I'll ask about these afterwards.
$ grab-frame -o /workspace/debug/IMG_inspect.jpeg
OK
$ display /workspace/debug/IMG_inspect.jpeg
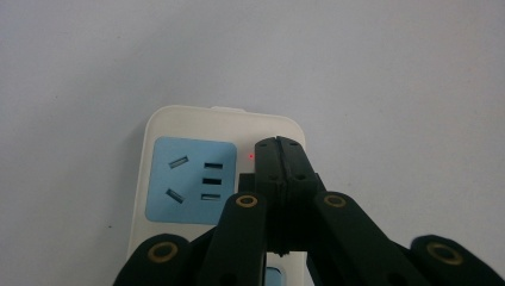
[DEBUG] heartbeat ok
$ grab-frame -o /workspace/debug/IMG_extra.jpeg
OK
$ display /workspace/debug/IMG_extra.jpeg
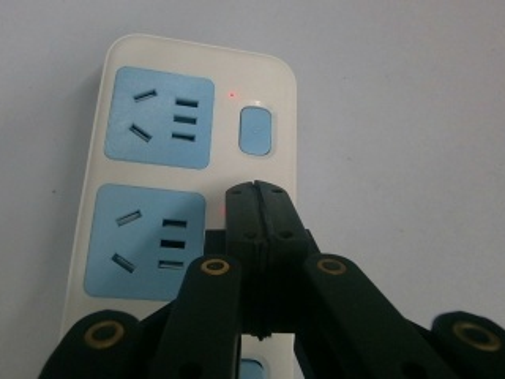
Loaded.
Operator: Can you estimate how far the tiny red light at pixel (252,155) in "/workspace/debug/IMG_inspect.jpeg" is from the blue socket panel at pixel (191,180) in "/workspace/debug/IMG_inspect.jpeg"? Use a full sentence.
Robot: The tiny red light at pixel (252,155) in "/workspace/debug/IMG_inspect.jpeg" lies at a distance from the blue socket panel at pixel (191,180) in "/workspace/debug/IMG_inspect.jpeg" of about 2.8 cm.
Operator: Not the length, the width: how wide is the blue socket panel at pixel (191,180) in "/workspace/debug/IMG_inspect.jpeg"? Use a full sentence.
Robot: The true width of the blue socket panel at pixel (191,180) in "/workspace/debug/IMG_inspect.jpeg" is 3.3 cm.
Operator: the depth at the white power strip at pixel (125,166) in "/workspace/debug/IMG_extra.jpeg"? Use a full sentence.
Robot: The z-distance from the camera to the white power strip at pixel (125,166) in "/workspace/debug/IMG_extra.jpeg" is 11.1 cm.
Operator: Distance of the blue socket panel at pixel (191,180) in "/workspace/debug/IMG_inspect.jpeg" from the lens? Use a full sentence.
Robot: The blue socket panel at pixel (191,180) in "/workspace/debug/IMG_inspect.jpeg" lies at roughly 10.7 cm from the camera.
